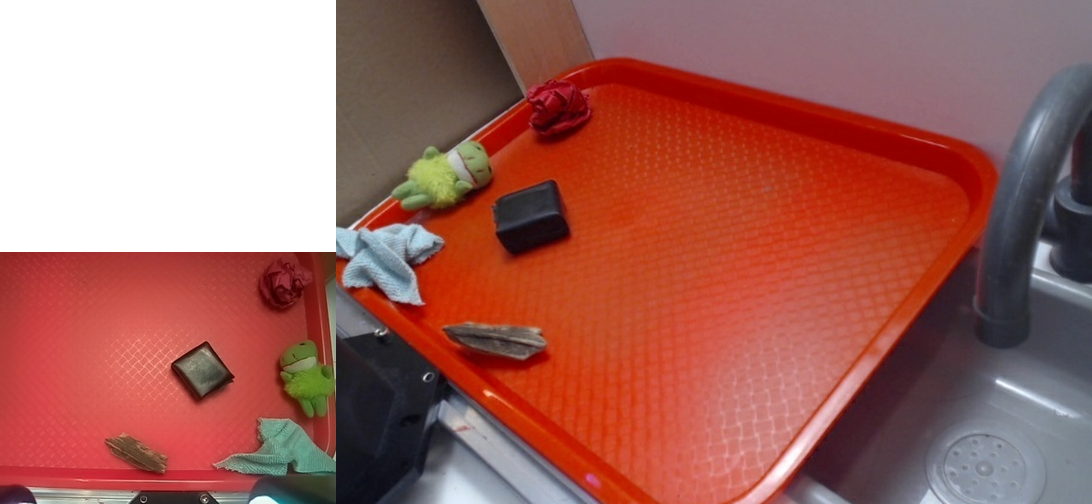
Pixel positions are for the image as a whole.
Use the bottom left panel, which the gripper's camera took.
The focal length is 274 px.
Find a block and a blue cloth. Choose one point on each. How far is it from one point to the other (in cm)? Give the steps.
Block: pixel (202, 370), depth ≈ 27.7 cm
Blue cloth: pixel (279, 454), depth ≈ 27.6 cm
Difference across the image ≈ 11.8 cm
Depth difference = 27.7 - 27.6 = 0.1 cm
Total distance = sqrt(difference across the image^2 + depth difference^2) = sqrt(11.8^2 + 0.1^2) = 11.8 cm
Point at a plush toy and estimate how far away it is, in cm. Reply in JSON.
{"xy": [305, 376], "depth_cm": 27.1}
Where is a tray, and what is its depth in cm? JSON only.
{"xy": [49, 326], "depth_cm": 31.4}
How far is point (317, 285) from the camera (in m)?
0.284
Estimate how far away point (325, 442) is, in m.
0.274
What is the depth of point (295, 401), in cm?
29.8
